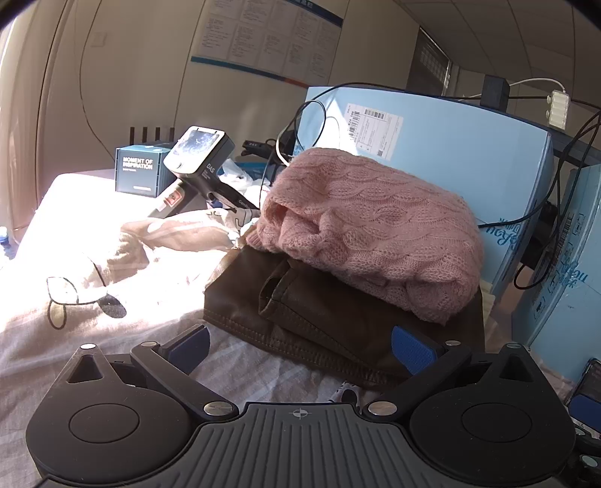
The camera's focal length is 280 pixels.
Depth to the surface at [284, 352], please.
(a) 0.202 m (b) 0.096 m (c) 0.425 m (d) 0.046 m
a

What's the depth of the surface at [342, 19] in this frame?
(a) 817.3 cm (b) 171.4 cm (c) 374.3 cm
b

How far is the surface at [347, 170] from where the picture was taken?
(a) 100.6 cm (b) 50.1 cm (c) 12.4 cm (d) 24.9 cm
d

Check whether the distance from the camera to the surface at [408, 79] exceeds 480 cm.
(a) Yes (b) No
b

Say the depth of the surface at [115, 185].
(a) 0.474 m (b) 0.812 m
a

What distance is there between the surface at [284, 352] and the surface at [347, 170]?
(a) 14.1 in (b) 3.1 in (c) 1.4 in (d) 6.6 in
d

